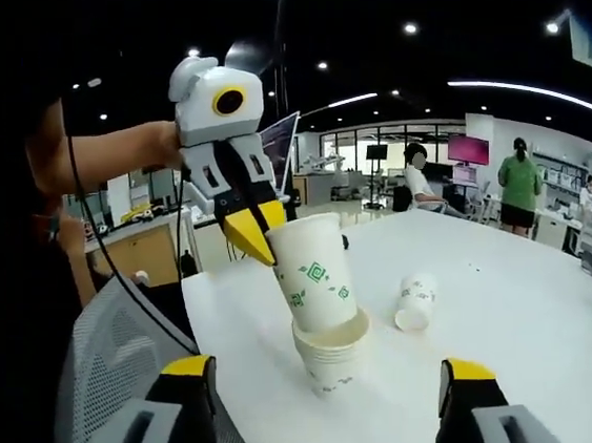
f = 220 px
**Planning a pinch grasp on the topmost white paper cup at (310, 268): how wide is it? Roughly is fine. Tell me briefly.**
Something like 6 centimetres.

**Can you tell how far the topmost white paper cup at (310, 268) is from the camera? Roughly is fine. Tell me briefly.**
The depth is 16 centimetres.

